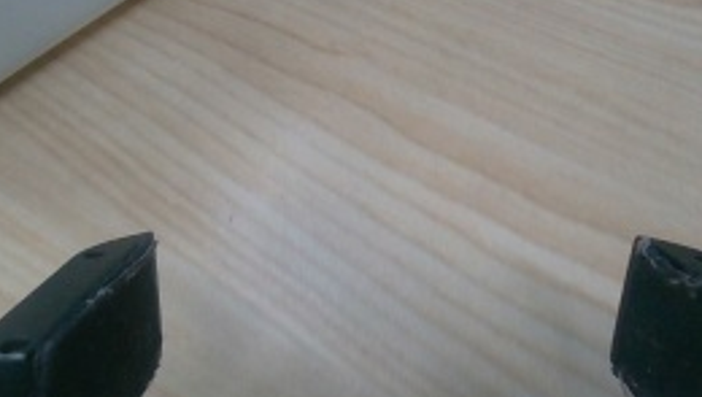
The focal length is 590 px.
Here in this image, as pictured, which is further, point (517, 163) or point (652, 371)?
point (517, 163)

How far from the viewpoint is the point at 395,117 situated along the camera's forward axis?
17.1cm

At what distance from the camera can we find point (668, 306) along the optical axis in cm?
8.1

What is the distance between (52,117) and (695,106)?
0.612 feet

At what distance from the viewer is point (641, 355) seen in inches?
3.41

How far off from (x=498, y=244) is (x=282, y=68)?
8.6 centimetres

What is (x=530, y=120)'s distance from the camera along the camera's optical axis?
17.1 cm

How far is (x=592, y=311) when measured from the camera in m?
0.13

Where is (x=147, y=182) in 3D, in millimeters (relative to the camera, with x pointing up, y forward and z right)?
(4, 154, -54)

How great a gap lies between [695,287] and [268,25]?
0.508 ft

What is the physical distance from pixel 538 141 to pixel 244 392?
4.09 inches

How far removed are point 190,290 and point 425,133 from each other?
7.7cm

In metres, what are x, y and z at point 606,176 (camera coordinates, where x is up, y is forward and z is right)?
(0.005, 0.159, 0.067)

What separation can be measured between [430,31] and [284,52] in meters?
0.05

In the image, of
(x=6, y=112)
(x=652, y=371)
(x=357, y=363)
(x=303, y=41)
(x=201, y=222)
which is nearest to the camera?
(x=652, y=371)

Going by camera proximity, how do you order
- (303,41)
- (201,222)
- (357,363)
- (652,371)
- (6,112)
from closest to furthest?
(652,371) < (357,363) < (201,222) < (6,112) < (303,41)

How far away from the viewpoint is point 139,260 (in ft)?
0.28

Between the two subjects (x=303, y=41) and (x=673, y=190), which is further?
(x=303, y=41)

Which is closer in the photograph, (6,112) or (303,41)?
(6,112)

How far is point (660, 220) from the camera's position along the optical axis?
15.0 centimetres

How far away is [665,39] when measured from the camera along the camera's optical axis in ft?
0.64

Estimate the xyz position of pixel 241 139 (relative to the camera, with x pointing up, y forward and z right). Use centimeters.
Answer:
(1.6, 16.4, -3.1)

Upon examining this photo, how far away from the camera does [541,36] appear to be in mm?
195
